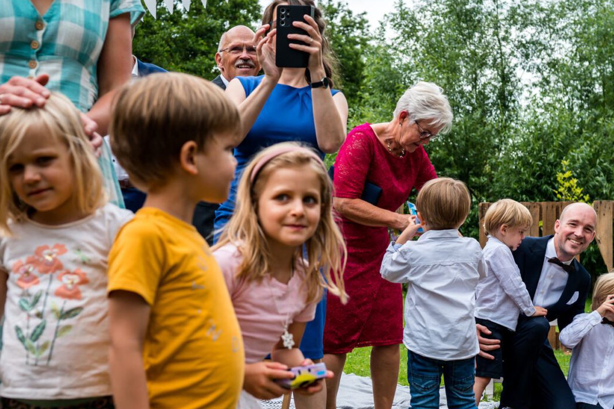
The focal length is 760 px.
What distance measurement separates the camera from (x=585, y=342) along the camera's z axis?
4.93 metres

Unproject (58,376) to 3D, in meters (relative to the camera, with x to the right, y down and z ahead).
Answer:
(-0.53, 0.36, 1.60)

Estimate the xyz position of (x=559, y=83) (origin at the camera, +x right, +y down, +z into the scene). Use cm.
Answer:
(667, -319, 1992)

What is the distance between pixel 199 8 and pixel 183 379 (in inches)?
990

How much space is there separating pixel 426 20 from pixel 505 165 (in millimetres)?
6274

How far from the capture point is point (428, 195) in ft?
11.8

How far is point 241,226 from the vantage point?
205cm

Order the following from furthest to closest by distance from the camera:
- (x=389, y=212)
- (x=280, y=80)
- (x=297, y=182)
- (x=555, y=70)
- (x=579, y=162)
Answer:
(x=555, y=70), (x=579, y=162), (x=389, y=212), (x=280, y=80), (x=297, y=182)

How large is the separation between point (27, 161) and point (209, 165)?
1.36 ft

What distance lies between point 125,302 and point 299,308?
72 cm

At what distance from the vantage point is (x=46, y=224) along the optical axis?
5.64 ft

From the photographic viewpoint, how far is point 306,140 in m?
3.13

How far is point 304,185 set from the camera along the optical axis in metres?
2.04

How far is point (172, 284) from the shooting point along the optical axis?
1.52 metres

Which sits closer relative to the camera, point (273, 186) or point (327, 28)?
point (273, 186)

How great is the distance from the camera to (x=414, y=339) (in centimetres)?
358

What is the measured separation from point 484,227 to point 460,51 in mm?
14863

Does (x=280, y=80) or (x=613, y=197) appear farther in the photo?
(x=613, y=197)

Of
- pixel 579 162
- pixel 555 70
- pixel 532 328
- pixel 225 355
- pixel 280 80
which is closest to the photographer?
pixel 225 355

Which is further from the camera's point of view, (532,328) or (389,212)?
(532,328)

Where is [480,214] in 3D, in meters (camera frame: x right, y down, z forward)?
(1.84, 0.11, 7.97)

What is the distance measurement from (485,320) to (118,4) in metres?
3.33

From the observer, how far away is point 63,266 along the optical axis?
166 cm
